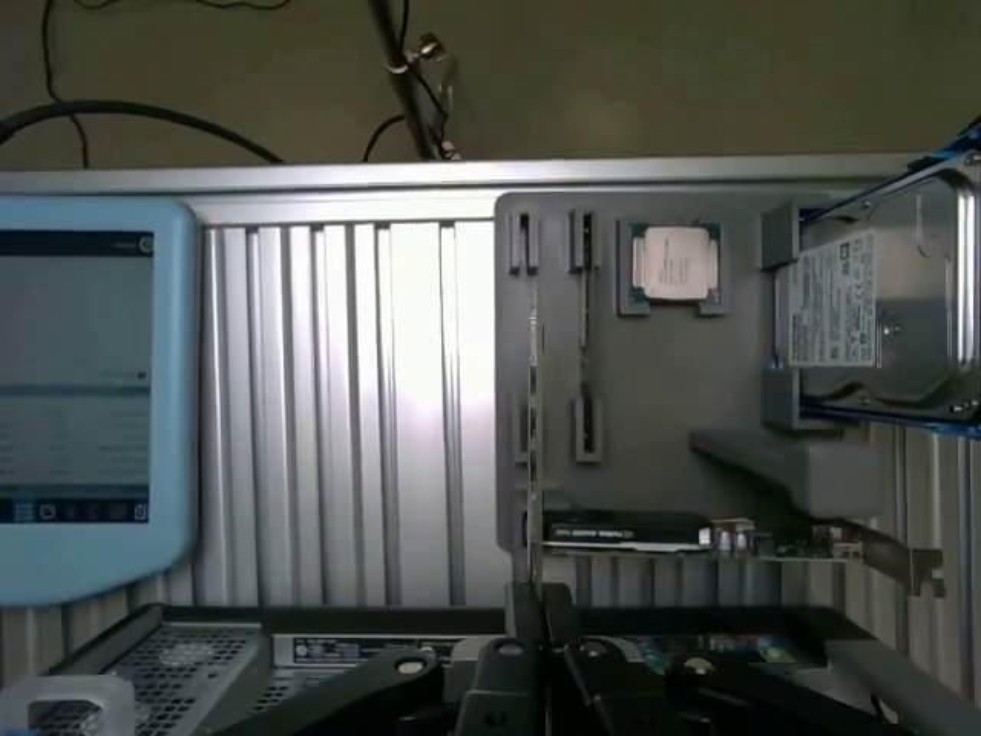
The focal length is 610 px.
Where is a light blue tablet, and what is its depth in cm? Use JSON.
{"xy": [97, 269], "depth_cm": 33.8}
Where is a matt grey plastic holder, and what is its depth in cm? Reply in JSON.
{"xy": [111, 693], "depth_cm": 23.4}
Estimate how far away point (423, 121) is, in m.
0.675
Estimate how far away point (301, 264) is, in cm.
37.1
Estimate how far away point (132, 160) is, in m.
1.232
